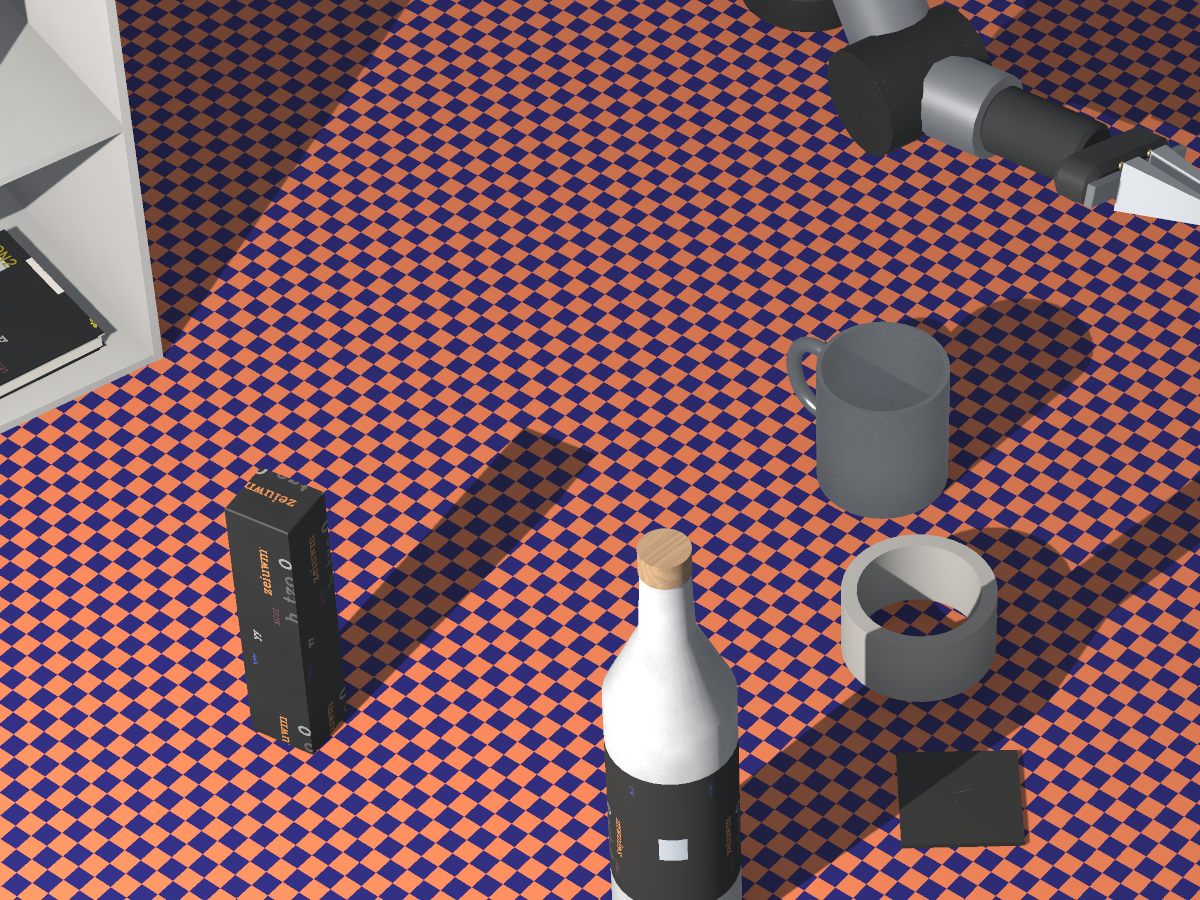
- What's the depth to the box at (287, 609)? A rough figure will do.
- Approximately 2.9 m
- Quick one: depth of the bottle at (671, 744)? A rough figure will do.
- Approximately 2.7 m
- Taking depth into account, what's the distance between the box at (287, 609) and the tile at (959, 799)? A rough figure will do.
- Approximately 0.4 m
- How far away from the viewer does the spot at (990, 712) sit? A rough figure will do.
- Approximately 3.0 m
- how far apart the bottle at (671, 744) and the spot at (964, 650)
A rough figure will do.
- Approximately 0.3 m
- depth from camera for the tile at (959, 799)
A rough figure will do.
- Approximately 2.9 m
- How far from the camera would you say the spot at (1065, 456) is? A rough figure will do.
- Approximately 3.1 m
